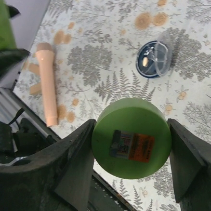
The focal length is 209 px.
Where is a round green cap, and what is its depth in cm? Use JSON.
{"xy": [131, 137], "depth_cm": 12.0}
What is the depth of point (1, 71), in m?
0.231
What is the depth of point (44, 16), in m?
0.655
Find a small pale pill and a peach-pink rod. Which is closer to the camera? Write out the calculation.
Small pale pill: pixel (146, 62), depth ≈ 41.0 cm
Peach-pink rod: pixel (47, 84), depth ≈ 54.6 cm
Comparison: 41.0 < 54.6
Closer to the camera: small pale pill
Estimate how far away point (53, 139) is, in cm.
53.8
